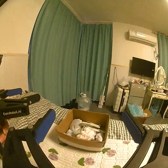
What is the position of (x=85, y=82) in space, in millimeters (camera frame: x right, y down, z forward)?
(36, -43, 2337)

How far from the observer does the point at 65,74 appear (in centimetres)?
174.2

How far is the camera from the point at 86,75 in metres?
2.284

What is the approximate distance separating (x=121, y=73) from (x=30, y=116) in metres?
2.069

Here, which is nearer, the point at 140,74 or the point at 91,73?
the point at 140,74

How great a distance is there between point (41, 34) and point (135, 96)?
2164 millimetres

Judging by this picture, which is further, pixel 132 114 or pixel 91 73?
pixel 91 73

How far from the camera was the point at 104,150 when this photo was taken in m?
0.279

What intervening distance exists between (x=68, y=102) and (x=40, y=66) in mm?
1235

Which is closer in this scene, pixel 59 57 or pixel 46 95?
pixel 46 95

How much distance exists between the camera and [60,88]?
5.376 feet

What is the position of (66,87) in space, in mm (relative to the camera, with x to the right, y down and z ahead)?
(-421, 83, 1871)

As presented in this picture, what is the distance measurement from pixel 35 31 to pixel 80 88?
1.945m

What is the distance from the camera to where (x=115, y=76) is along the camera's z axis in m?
1.993

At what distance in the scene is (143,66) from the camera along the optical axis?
5.267 ft

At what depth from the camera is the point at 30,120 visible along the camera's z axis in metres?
0.422

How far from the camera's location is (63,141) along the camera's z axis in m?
0.299

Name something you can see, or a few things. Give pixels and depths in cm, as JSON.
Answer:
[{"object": "teal curtains", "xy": [70, 64], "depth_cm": 187.2}, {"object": "quilt", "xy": [115, 149], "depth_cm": 27.1}]
